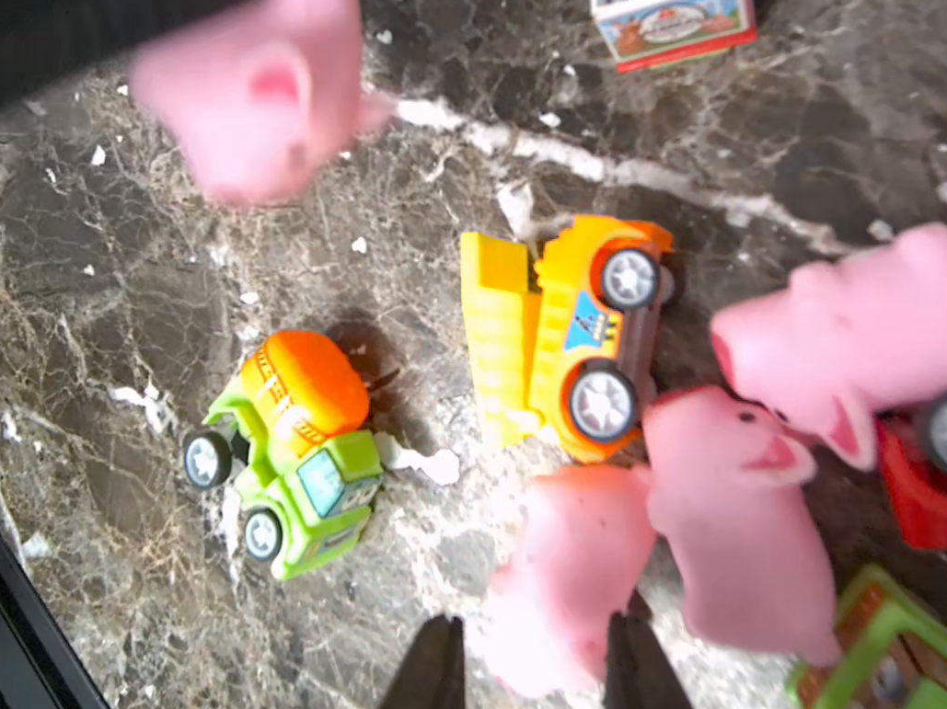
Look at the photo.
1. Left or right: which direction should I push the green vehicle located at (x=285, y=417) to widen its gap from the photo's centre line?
left
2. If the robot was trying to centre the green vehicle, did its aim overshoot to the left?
no
